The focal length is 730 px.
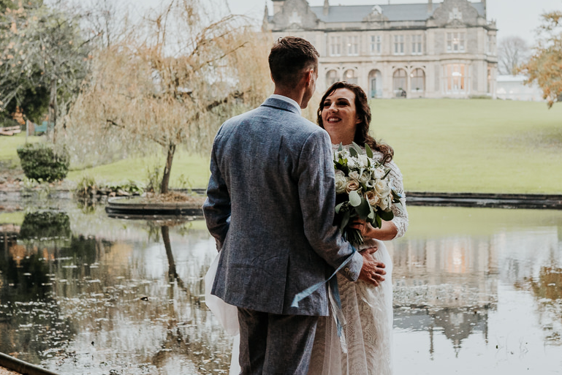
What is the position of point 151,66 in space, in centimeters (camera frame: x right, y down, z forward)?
(-297, -281, 1695)

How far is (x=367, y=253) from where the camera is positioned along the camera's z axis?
2936mm

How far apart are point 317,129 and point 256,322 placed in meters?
0.77

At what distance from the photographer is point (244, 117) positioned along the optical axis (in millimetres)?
2787

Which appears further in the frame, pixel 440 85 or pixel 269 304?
pixel 440 85

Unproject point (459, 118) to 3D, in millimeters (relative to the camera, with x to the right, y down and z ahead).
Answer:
(10370, -4036, 41834)

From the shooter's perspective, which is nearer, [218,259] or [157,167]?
[218,259]

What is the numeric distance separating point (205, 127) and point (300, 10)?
178ft

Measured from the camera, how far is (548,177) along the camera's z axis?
2360 cm

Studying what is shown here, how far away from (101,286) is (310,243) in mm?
6298

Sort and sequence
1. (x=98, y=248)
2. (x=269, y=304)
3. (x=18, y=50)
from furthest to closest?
(x=18, y=50), (x=98, y=248), (x=269, y=304)

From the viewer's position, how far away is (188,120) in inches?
666

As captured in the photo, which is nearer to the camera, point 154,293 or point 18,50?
point 154,293

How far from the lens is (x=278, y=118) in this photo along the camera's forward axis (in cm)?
269

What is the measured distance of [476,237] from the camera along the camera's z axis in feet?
40.7

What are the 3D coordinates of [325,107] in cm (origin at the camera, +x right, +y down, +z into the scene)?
(20, -36, 327)

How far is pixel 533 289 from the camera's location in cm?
797

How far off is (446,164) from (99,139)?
14071 mm

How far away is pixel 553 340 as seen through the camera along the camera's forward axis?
5.89m

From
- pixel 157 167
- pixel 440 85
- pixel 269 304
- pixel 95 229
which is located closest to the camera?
pixel 269 304

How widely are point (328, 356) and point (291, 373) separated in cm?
24

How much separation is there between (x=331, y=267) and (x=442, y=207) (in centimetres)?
1590

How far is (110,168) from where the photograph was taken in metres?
29.5
